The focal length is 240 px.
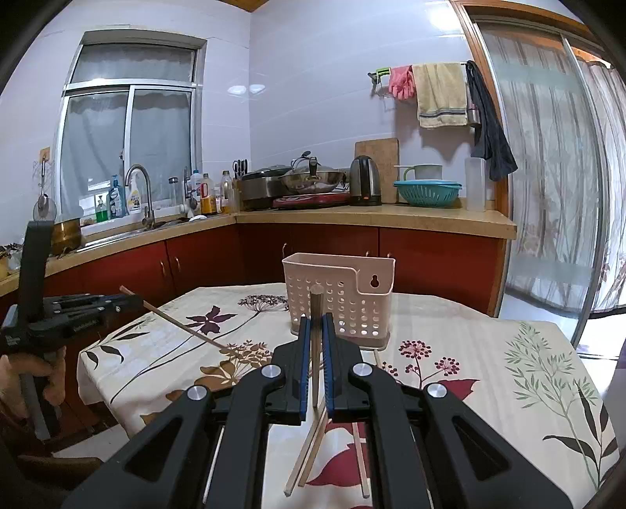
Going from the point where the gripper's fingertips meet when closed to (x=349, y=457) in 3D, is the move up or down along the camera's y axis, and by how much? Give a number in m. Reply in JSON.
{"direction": "down", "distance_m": 0.170}

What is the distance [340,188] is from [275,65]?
4.216ft

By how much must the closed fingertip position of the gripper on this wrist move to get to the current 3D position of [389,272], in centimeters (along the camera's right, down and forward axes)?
(12.0, -2.3, 25.3)

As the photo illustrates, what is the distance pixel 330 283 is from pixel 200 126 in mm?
1676

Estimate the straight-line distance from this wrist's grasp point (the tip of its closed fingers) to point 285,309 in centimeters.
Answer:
43.5

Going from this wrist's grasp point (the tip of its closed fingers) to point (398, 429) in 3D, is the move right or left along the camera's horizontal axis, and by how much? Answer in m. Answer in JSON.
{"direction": "right", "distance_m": 0.020}

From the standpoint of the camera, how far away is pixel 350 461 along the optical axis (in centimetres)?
18.9

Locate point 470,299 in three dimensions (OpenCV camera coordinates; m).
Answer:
(0.447, 0.101, 0.583)

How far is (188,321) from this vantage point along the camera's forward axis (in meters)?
0.506

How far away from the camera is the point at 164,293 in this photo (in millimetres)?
860

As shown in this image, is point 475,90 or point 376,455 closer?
point 376,455

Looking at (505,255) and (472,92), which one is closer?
(472,92)

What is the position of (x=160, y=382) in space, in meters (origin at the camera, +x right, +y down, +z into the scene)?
(-0.256, 0.195, 0.299)

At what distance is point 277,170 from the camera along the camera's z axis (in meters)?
1.226

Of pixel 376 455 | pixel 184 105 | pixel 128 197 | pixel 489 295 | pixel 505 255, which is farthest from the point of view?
pixel 184 105

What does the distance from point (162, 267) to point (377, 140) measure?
1.214 m

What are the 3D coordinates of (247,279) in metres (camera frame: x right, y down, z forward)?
(-0.351, 0.078, 1.212)

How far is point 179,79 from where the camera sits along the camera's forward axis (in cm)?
126.2

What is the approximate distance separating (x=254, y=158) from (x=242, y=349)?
171.9 centimetres

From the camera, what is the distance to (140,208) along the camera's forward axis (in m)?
1.191

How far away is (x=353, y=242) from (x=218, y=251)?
0.654 meters

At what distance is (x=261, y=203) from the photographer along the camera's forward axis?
123.9cm

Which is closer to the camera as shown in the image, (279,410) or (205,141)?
(279,410)

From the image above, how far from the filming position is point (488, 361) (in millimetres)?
294

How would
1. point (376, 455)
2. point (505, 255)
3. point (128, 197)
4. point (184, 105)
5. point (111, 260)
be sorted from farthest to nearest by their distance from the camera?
point (184, 105), point (128, 197), point (505, 255), point (111, 260), point (376, 455)

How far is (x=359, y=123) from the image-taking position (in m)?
1.182

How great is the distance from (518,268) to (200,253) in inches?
66.38
